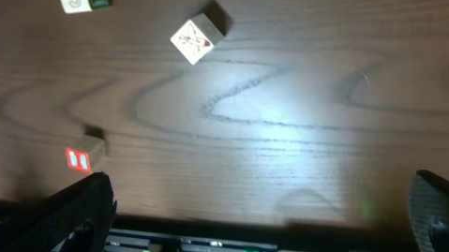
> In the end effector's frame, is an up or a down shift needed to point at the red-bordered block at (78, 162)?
It's down.
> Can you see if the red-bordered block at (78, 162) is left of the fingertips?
Yes
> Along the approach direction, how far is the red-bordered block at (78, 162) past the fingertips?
Estimated 0.213 m.
